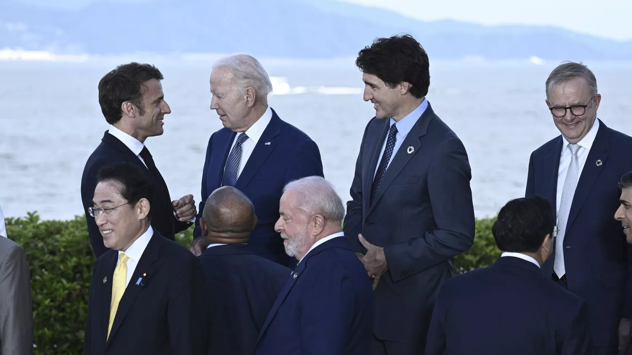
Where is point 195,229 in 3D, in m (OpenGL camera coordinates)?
(-0.65, -0.28, -9.30)

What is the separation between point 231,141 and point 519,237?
9.53 ft

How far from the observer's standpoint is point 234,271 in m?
7.10

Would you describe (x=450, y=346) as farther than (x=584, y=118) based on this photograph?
No

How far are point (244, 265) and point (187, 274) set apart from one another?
0.78 metres

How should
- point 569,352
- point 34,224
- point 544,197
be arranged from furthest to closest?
point 34,224, point 544,197, point 569,352

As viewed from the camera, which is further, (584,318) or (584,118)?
(584,118)

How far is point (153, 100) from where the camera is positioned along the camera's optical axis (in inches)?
334

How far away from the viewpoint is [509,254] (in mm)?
6621

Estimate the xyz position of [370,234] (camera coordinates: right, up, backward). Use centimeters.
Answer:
(26, -27, -811)

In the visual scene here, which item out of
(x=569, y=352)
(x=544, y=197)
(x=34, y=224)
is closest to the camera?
(x=569, y=352)

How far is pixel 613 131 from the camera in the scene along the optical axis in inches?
330

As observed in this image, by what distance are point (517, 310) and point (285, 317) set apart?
87 centimetres

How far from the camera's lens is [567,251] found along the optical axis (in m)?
8.08

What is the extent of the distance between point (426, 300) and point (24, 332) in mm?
1894

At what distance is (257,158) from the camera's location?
8.69 metres

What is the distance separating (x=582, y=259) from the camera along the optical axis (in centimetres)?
801

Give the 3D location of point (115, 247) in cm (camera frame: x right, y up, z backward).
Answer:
(-77, -27, -663)

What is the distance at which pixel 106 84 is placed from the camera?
8.43 metres

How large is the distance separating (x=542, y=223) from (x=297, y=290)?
976 mm

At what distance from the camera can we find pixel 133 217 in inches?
260

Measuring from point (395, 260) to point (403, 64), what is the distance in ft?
2.89
